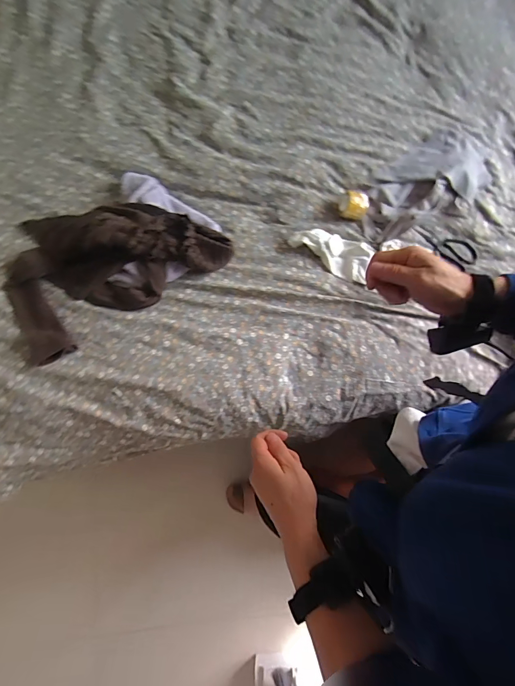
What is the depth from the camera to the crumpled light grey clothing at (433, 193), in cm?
92.7
